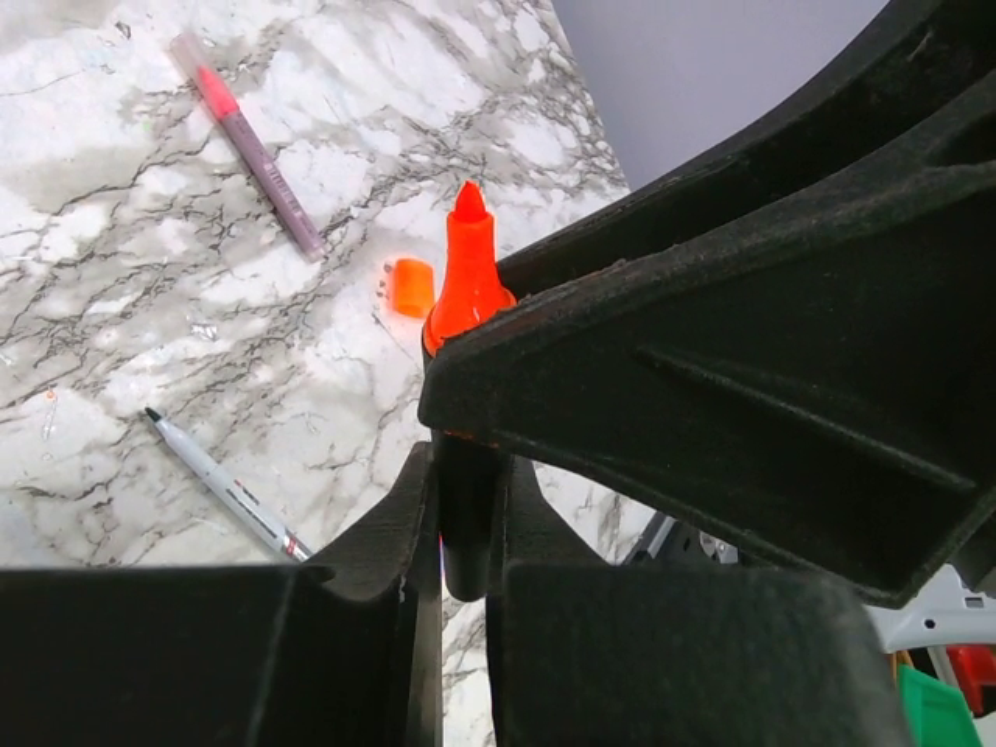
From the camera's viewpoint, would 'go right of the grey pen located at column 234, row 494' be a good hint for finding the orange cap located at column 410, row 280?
Yes.
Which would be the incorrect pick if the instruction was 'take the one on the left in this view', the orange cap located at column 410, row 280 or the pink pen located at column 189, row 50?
The orange cap.
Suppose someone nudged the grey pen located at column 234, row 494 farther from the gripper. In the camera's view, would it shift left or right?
Left.
